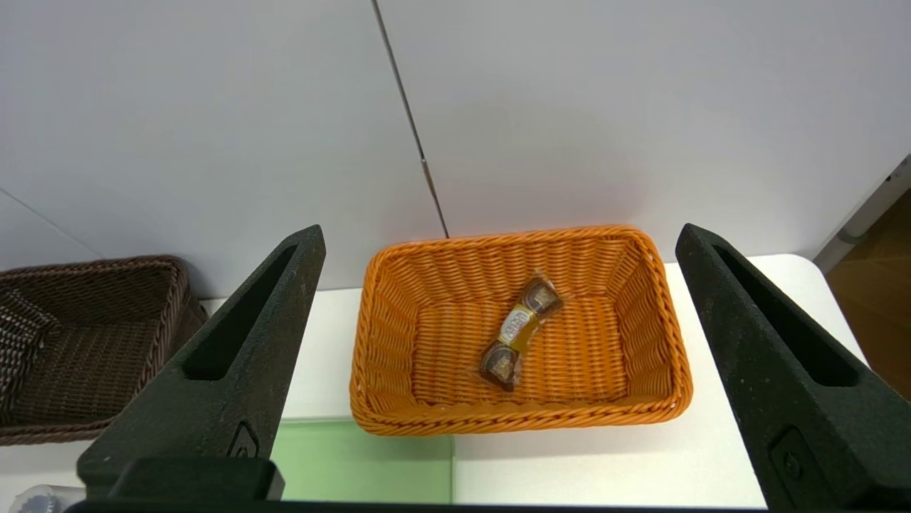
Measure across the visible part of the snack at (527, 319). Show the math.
Physical size ≈ 12.0 cm
Edges: (491, 383), (550, 281)
Apparent size = √((550 − 491)² + (383 − 281)²) = 118 px
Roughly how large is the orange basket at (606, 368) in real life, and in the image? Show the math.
Physical size ≈ 29.6 cm
Edges: (356, 340), (677, 322)
Apparent size = √((677 − 356)² + (340 − 322)²) = 322 px
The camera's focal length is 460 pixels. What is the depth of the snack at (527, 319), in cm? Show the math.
Depth = focal length × physical size ÷ apparent size = 460 × 12.0 ÷ 118 = 46.8 cm
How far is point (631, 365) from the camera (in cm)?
45.5
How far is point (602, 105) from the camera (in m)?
0.361
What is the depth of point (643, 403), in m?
0.379
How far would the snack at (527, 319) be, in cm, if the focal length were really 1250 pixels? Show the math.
Depth = focal length × physical size ÷ apparent size = 1250 × 12.0 ÷ 118 = 127.1 cm
